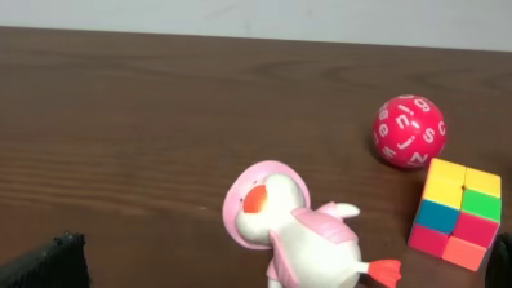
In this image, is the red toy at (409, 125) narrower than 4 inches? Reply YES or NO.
YES.
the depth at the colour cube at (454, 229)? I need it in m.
I'd estimate 0.278 meters.
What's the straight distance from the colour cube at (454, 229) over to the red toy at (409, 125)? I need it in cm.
Roughly 9.5 centimeters.
